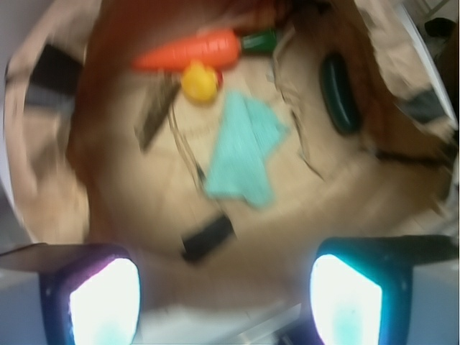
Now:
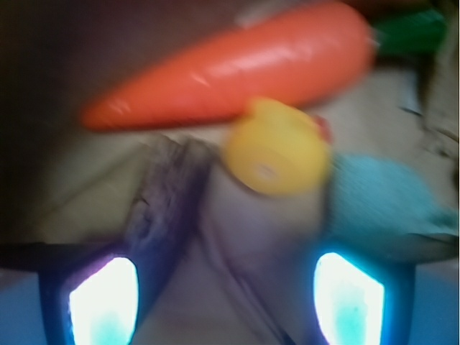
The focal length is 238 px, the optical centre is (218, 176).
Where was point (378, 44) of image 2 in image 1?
[248, 46]
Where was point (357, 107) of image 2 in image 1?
[244, 73]
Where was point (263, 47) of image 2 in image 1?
[197, 44]
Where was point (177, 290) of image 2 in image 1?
[157, 137]
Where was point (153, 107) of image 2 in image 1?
[158, 60]
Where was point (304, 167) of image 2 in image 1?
[206, 86]
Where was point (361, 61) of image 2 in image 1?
[234, 52]
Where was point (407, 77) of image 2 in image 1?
[271, 63]
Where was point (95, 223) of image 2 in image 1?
[129, 104]
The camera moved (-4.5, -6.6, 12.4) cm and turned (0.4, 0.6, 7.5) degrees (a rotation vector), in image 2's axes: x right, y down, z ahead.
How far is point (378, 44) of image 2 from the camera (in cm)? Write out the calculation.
Same point in image 1: (248, 46)
Lens distortion: too large to triangulate
Depth by eye: about 7.4 cm
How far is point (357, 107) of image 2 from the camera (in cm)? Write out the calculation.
Same point in image 1: (244, 73)
Lens distortion: too large to triangulate
Depth by eye: about 8.8 cm
